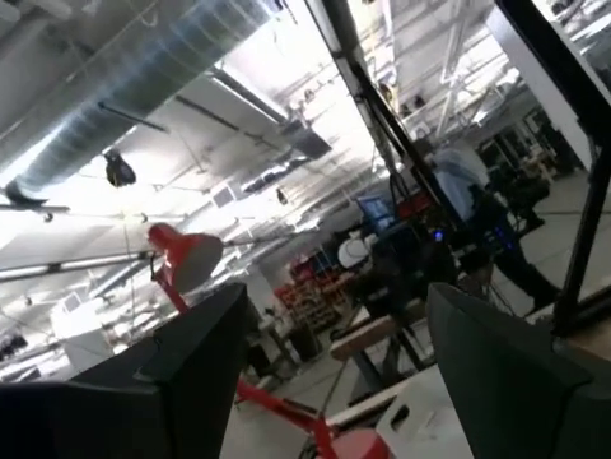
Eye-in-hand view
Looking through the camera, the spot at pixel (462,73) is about 4.96 meters away.
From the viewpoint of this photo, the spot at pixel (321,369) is 4.58 meters away.
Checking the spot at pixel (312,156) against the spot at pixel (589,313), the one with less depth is the spot at pixel (589,313).
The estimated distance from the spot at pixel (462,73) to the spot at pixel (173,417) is 5.59 meters.
